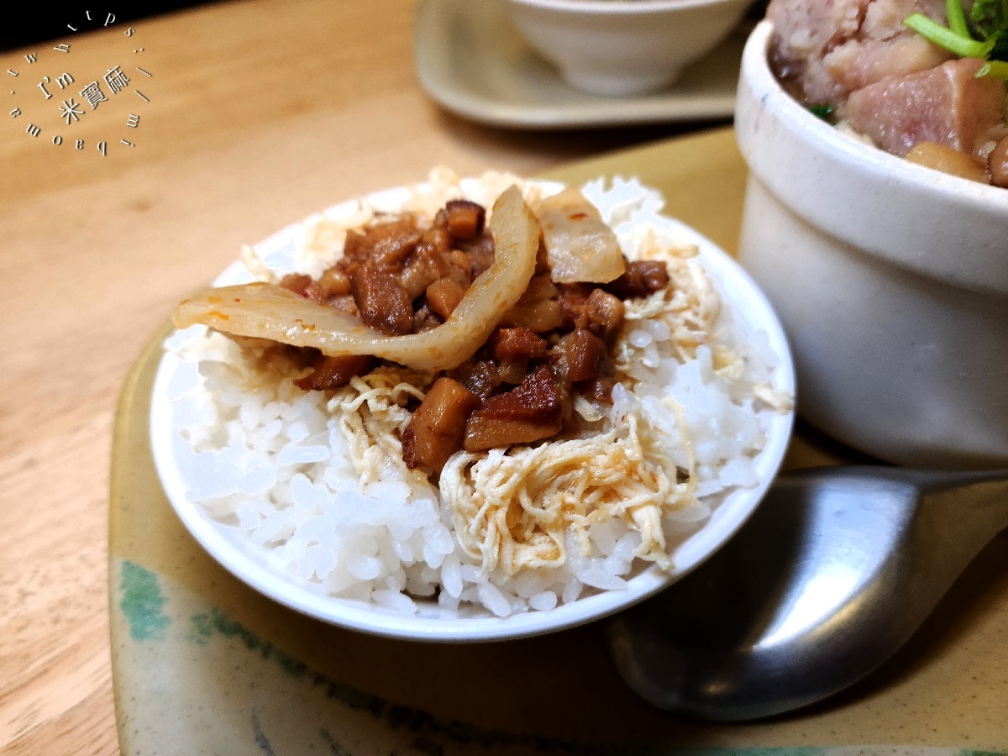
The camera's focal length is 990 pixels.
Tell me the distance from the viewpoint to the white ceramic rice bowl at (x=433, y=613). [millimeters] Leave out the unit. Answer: 165
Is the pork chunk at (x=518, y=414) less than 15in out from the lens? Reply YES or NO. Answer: YES
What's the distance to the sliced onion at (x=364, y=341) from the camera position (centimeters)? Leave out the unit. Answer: 17.5
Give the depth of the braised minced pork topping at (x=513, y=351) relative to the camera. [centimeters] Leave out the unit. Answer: 17.7
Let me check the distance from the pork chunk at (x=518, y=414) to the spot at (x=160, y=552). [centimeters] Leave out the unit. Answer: 7.7
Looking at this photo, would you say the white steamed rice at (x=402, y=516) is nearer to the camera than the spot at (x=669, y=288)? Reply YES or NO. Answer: YES
